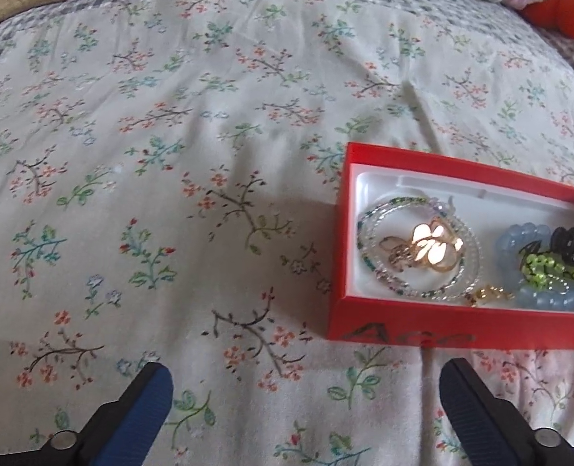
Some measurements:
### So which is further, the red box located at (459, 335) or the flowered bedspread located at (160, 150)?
the flowered bedspread

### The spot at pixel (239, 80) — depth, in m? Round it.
about 0.33 m

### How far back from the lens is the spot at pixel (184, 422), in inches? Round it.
about 6 in

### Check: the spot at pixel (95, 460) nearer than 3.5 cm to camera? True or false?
false

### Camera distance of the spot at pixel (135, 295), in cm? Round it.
about 19 cm

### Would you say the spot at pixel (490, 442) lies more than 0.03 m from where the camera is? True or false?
true

